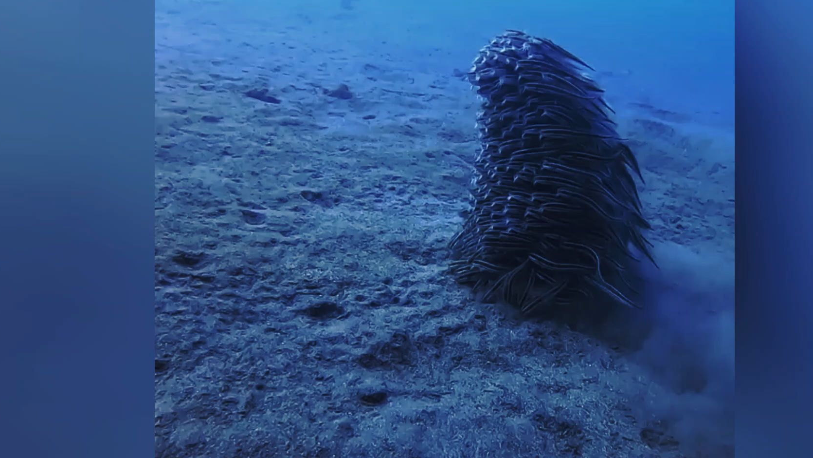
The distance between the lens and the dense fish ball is 6.9 feet.
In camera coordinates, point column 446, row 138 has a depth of 7.3 feet.
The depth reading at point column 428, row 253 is 7.2 feet.
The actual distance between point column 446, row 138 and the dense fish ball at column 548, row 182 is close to 1.3 feet.
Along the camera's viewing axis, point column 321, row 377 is 6.7 feet out.
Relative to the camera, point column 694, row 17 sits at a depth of 7.1 feet.
